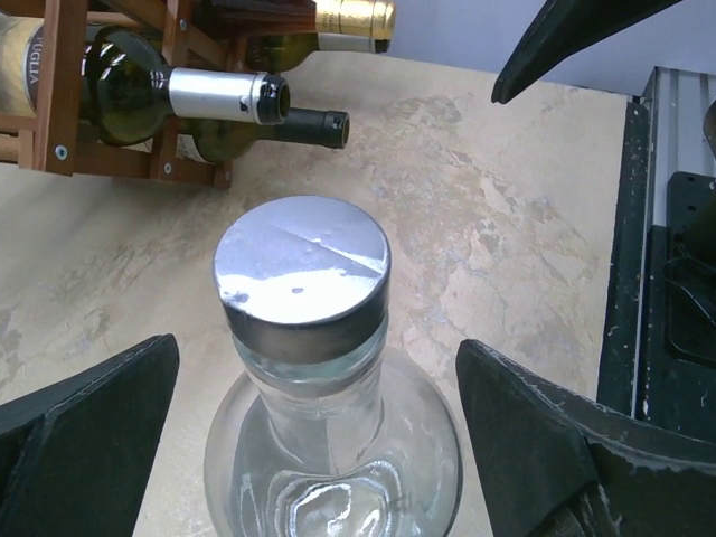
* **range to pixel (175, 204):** 45.1 centimeters.
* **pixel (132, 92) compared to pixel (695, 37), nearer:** Pixel (132, 92).
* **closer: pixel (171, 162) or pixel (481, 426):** Pixel (481, 426).
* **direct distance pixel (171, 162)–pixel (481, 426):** 31.3 centimeters.
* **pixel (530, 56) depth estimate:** 15.4 centimeters.
